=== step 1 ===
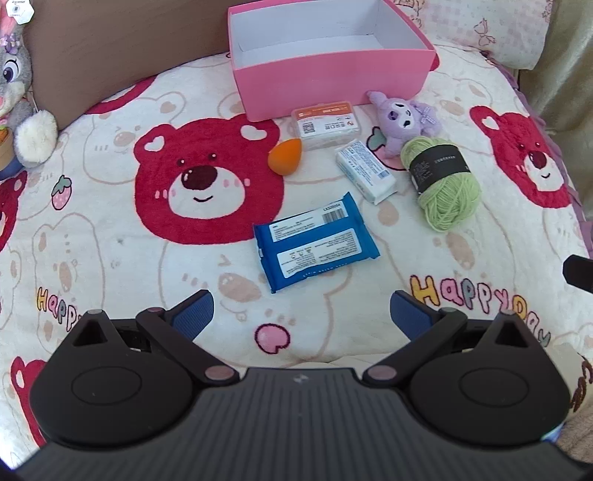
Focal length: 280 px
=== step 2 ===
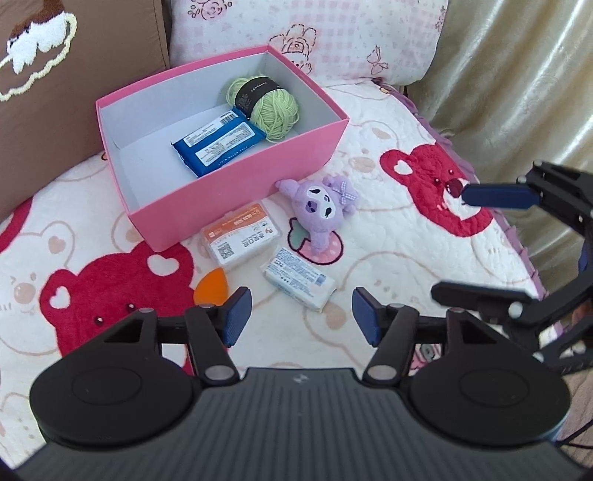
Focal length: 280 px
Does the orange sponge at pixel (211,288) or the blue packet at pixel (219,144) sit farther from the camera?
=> the blue packet
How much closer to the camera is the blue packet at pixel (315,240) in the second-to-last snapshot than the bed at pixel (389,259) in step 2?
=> 2.7 inches
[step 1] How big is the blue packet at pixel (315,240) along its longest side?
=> ~4.9 inches
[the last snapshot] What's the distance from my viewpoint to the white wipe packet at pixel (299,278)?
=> ~12.7 inches
